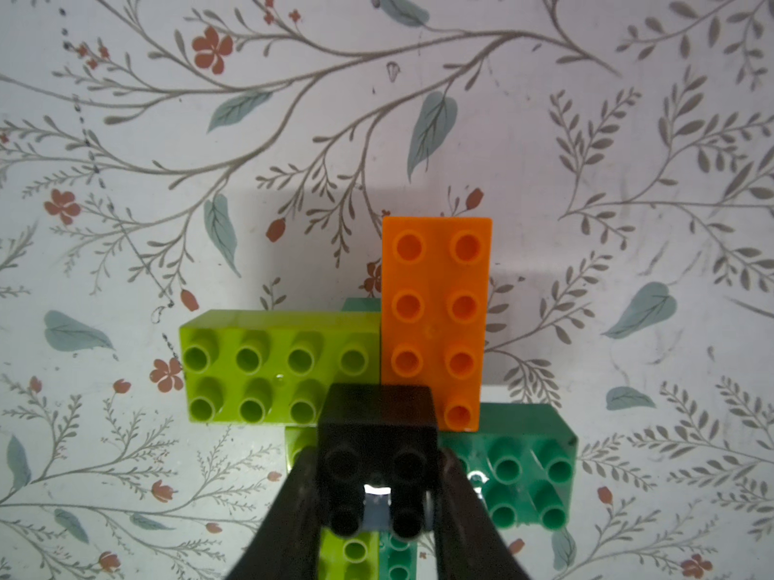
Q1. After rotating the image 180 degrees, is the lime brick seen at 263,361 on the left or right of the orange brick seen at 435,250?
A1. Right

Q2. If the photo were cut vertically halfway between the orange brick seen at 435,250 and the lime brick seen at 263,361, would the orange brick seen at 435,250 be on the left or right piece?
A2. Right

